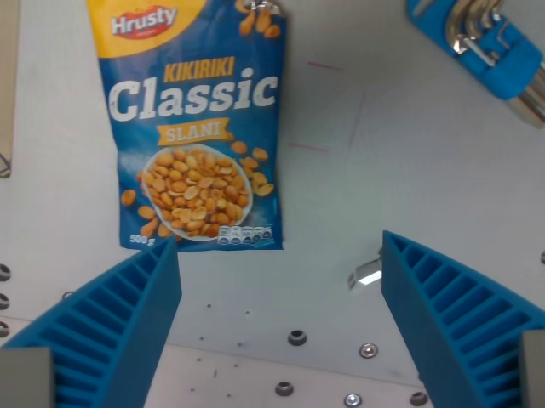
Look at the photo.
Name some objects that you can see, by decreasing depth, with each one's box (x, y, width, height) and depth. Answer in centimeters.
small metal bracket: [347, 251, 35, 39], 45.4 cm
wooden strip: [0, 0, 20, 178], 39.1 cm
blue hex key set: [407, 0, 138, 128], 37.9 cm
blue peanut bag: [88, 0, 198, 251], 36.7 cm

